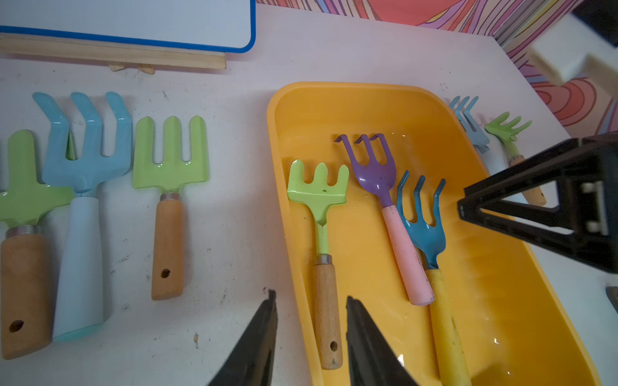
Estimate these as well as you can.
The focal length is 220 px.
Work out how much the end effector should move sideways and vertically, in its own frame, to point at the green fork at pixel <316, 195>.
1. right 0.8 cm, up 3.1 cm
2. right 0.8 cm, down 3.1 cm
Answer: 2
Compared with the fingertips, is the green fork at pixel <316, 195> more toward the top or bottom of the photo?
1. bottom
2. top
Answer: 2
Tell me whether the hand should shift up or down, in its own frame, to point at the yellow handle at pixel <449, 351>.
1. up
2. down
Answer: 2
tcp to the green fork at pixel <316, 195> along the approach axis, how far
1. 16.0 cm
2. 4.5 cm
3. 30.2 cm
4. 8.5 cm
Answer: 1
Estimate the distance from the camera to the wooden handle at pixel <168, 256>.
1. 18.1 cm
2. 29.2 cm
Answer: 1
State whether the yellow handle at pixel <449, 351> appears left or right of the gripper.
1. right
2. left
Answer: 1
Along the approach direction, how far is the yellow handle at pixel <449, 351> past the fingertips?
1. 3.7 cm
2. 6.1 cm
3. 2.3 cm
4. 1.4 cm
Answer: 2
